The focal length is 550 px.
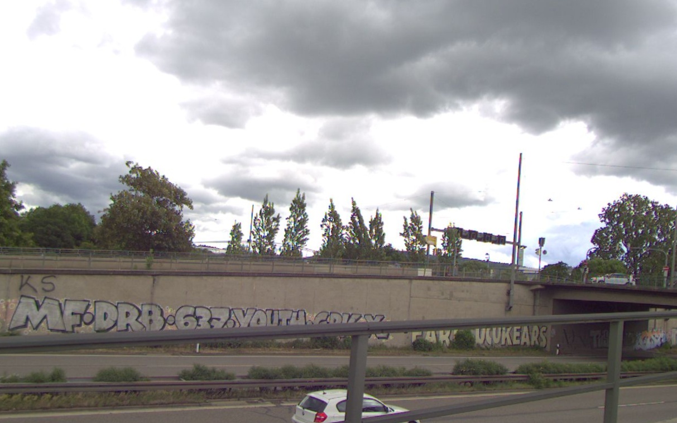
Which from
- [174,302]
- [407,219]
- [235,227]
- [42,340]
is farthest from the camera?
[407,219]

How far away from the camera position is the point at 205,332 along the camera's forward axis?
34.5m

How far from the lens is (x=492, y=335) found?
52.7 meters

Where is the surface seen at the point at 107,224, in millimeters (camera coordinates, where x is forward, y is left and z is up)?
(42839, 18582, -966)

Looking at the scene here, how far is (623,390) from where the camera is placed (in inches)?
1205

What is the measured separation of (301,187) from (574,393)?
31.7 metres

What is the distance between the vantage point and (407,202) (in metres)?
64.7

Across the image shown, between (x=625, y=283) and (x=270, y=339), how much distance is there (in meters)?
33.1

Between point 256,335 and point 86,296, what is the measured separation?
11675 mm

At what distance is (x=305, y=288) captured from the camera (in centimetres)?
4007

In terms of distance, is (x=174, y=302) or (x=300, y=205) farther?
(x=300, y=205)

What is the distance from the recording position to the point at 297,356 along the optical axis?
33.1 meters

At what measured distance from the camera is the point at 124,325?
105 ft

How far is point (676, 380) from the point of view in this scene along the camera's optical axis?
3664cm

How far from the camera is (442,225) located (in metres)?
67.3

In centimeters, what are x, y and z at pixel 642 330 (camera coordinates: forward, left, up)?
(7088, -3735, -1429)

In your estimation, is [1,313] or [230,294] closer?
[1,313]

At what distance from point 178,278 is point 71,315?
682cm

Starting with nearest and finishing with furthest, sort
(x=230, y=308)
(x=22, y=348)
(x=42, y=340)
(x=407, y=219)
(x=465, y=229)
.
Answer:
(x=22, y=348)
(x=42, y=340)
(x=230, y=308)
(x=407, y=219)
(x=465, y=229)

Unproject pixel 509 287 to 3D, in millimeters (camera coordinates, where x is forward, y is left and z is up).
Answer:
(53854, -16215, -7059)

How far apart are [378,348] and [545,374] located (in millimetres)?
13227

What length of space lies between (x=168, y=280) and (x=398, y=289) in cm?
1983

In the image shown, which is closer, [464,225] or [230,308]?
[230,308]
